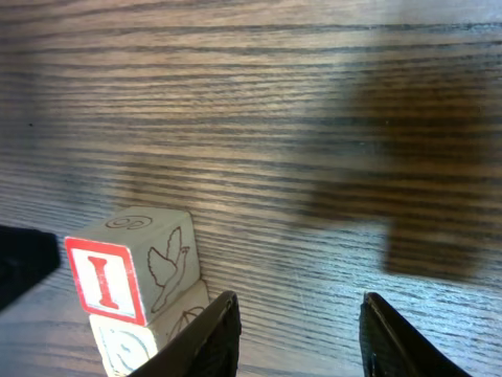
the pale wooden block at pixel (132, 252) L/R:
Left
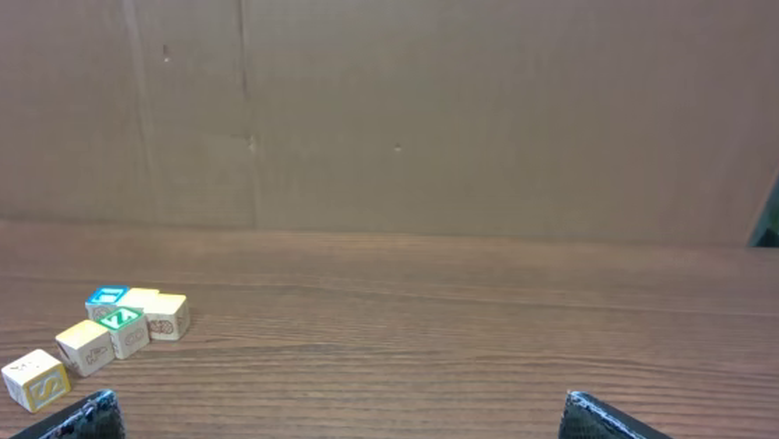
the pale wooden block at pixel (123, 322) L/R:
Left
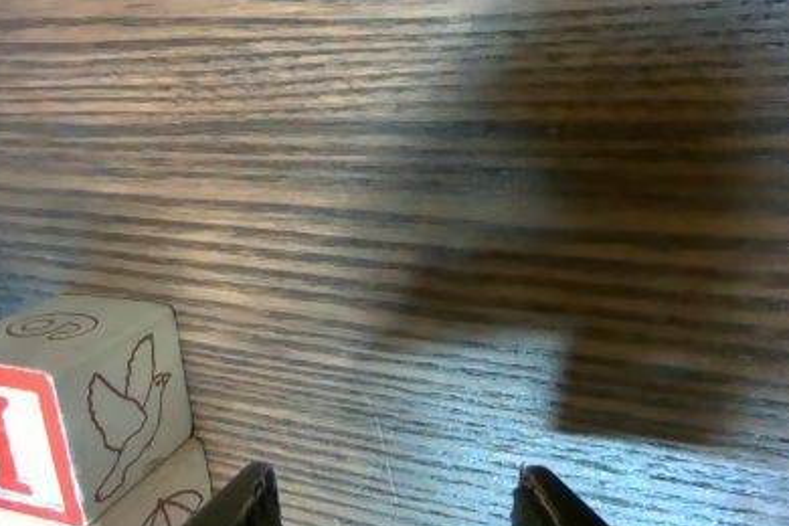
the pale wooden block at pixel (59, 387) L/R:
Left
